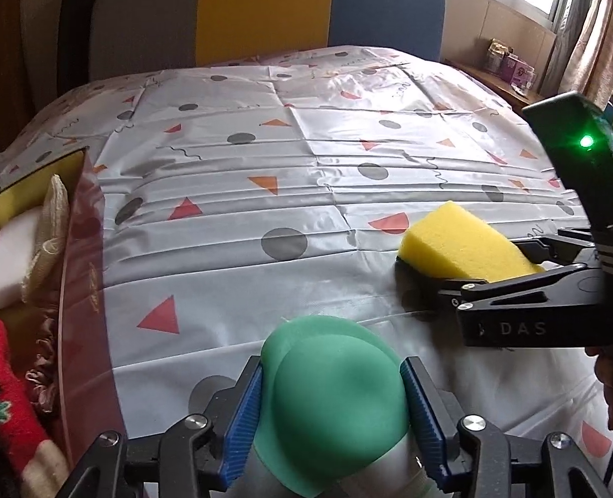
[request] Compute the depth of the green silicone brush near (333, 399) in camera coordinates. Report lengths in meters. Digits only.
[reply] 0.089
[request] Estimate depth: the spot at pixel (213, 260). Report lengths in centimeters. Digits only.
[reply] 19.0
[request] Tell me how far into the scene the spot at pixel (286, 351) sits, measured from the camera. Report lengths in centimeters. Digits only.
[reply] 10.5
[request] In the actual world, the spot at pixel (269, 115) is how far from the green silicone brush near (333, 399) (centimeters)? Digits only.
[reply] 36.3
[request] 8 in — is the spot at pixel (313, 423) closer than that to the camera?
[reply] Yes.
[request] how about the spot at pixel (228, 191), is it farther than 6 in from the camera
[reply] Yes.
